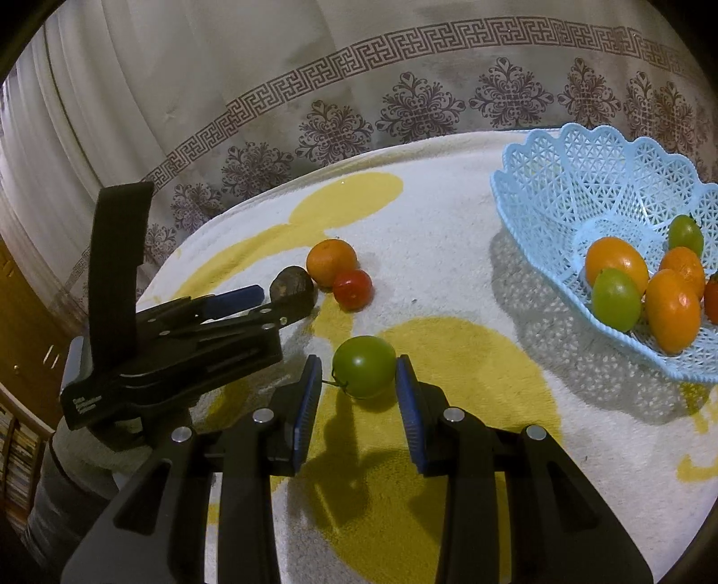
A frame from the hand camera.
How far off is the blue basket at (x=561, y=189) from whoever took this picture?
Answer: 15.3 cm
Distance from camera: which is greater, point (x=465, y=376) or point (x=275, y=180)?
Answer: point (x=275, y=180)
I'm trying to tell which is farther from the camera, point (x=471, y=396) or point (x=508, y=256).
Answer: point (x=508, y=256)
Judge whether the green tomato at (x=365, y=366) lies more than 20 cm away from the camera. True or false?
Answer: false
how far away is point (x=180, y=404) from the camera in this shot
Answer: 9.4 cm
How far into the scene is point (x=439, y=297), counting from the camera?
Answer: 17.0 cm
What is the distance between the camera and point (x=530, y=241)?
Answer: 12.1 cm
